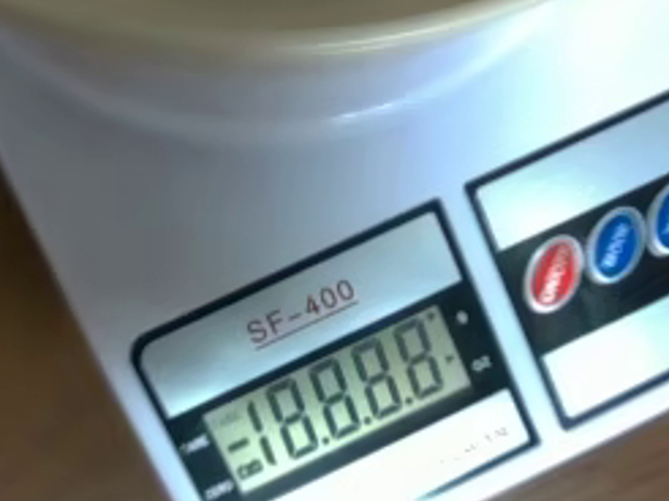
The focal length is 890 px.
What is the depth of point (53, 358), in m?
0.189
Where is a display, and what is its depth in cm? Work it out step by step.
Position in the image: (311, 412)
Edge pixels: (224, 453), (453, 346)
Apparent span = √((453 − 224)² + (453 − 346)²) = 253 px
Real span ≈ 5.1 cm
Distance from the camera = focal length × real span ÷ apparent span = 890 × 5.1 ÷ 253 = 17.9 cm
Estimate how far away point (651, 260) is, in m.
0.184
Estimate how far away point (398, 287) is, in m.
0.177
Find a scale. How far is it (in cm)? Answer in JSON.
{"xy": [406, 287], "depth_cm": 17.7}
